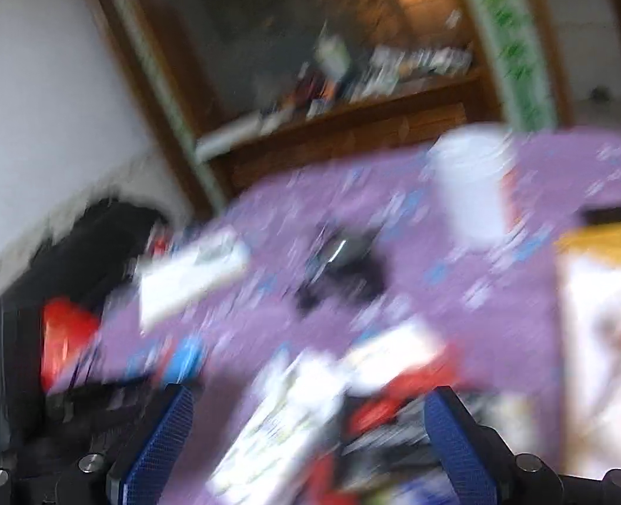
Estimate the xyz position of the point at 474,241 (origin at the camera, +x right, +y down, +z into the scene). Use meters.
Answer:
(0.174, -0.015, 0.358)

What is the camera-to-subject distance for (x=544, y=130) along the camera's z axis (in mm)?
1093

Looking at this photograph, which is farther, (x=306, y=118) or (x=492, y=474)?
(x=306, y=118)

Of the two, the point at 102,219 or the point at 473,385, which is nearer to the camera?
the point at 473,385

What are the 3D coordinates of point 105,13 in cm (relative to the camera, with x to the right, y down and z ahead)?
(-101.1, -124.9, 131.8)

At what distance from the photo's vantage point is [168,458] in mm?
82

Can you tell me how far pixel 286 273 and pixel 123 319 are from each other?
0.30 m

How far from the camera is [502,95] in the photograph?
1.04m

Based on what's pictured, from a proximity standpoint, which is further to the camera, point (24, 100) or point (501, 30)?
point (24, 100)

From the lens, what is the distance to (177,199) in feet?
6.35

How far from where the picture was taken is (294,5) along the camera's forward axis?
1209 mm

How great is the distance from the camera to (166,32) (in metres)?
1.37

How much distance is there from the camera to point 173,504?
21.2 cm

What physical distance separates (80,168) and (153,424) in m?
1.83

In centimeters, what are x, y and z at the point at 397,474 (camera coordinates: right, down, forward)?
(4.3, 10.4, 14.6)

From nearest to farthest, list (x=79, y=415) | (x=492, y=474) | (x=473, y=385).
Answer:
(x=492, y=474), (x=79, y=415), (x=473, y=385)

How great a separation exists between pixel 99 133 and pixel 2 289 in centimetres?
91.3

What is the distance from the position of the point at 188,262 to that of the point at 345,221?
28.8cm

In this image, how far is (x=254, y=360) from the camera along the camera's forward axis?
33.7cm

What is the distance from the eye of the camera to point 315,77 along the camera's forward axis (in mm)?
1318

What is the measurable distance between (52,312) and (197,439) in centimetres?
86.2

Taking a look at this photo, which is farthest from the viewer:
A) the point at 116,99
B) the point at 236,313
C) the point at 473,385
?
the point at 116,99

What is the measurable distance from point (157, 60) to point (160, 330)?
1.41 m
